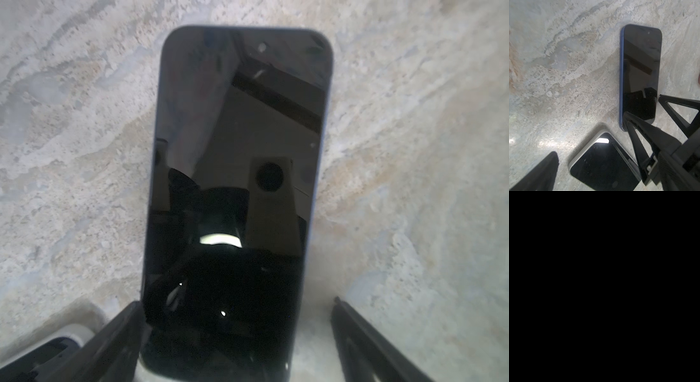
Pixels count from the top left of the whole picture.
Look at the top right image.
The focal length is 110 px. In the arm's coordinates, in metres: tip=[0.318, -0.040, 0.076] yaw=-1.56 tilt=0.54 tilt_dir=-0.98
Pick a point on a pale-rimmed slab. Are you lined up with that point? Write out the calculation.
Pale-rimmed slab: pixel (603, 163)
Where the gripper would land: (584, 124)
Error right in the picture: about 0.023 m
Error up in the picture: about -0.060 m
Picture right, in the arm's axes = (cos(yaw), sin(yaw)) = (cos(-1.56), sin(-1.56)) = (0.011, -1.000)
Picture up, in the arm's axes = (-sin(yaw), cos(yaw)) = (1.000, 0.011)
Move = error right * picture right + error up * picture up = 0.023 * (0.011, -1.000) + (-0.060) * (1.000, 0.011) = (-0.060, -0.024) m
New position = tip + move = (0.318, -0.040) + (-0.060, -0.024) = (0.258, -0.064) m
Distance to move = sqrt((-0.060)^2 + (-0.024)^2) = 0.065 m
Lined up (within 0.02 m)? 0.065 >= 0.02, so no
